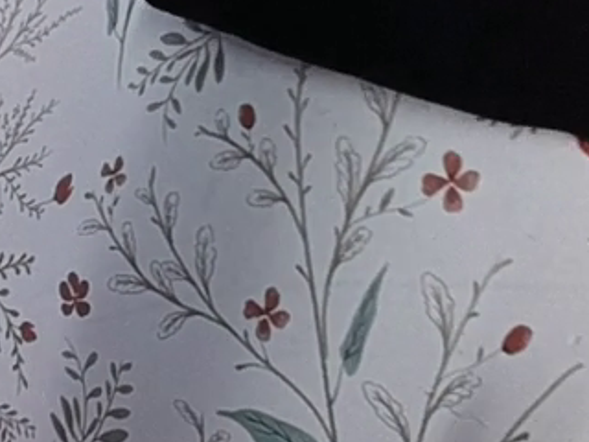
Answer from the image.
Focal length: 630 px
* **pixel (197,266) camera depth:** 18.7 cm
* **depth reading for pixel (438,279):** 15.2 cm
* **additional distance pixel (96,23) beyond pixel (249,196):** 4.1 cm
